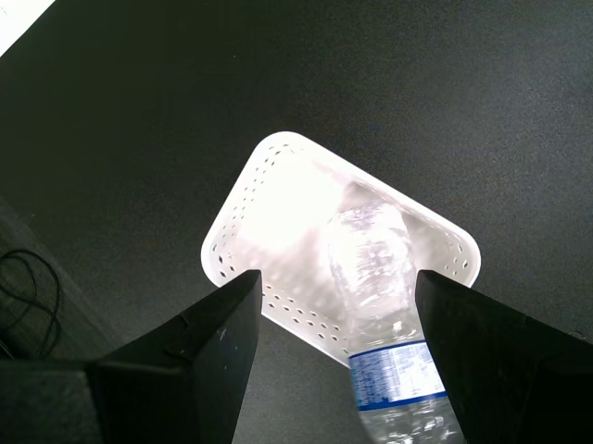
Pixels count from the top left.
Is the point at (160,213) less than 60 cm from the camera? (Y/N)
Y
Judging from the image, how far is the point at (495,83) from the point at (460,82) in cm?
2.9 cm
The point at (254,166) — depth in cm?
28.1 cm
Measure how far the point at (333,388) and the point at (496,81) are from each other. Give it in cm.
31.1 cm
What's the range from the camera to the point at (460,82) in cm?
31.0 cm
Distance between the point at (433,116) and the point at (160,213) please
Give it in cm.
26.7 cm
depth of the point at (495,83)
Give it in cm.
30.7 cm
